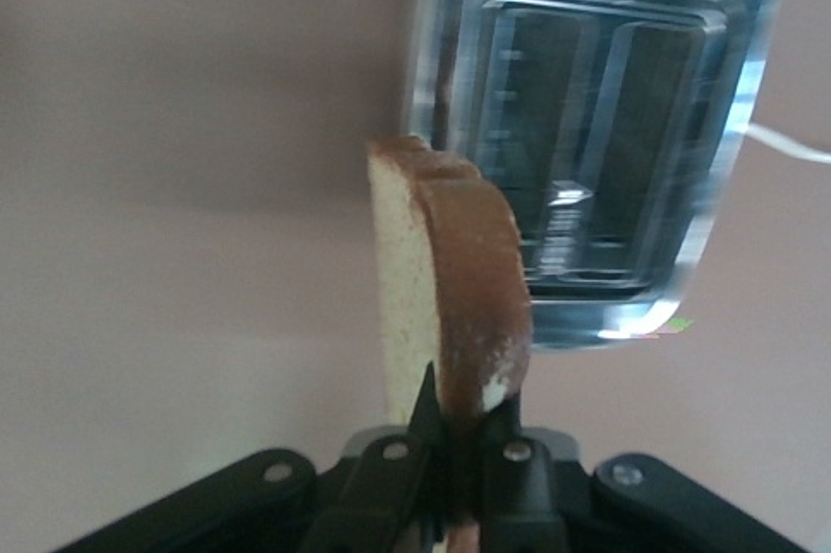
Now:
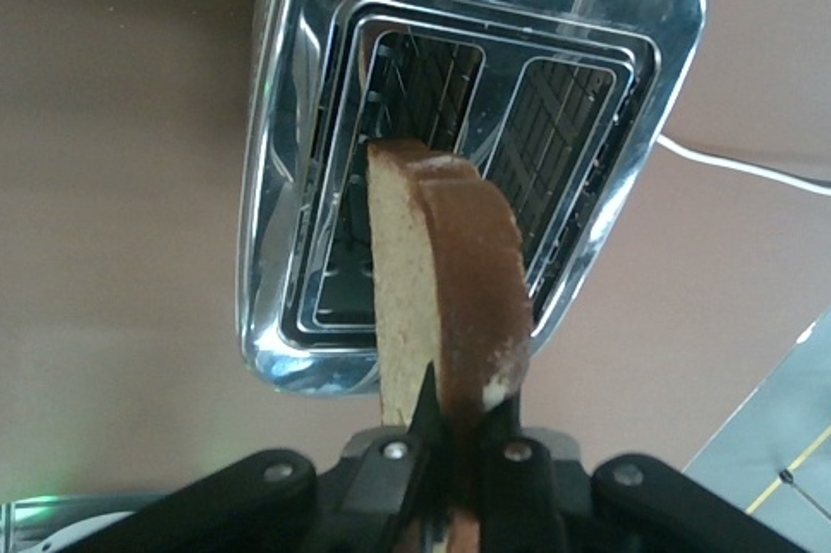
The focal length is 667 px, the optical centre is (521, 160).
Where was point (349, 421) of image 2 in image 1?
hidden
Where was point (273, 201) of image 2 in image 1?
hidden
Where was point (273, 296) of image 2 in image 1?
hidden
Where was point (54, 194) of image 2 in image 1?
[253, 214]
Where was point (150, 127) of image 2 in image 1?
[324, 152]
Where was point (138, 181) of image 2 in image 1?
[315, 200]
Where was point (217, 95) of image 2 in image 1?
[376, 121]
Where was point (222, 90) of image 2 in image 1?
[379, 116]
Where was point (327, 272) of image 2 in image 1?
hidden
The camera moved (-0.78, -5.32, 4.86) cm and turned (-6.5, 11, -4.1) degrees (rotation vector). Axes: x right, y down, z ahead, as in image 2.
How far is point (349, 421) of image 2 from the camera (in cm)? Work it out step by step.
Match in image 1: hidden, so can't triangulate
Estimated depth: about 62.9 cm
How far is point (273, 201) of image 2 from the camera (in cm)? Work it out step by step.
Match in image 1: hidden, so can't triangulate
Estimated depth: about 23.8 cm
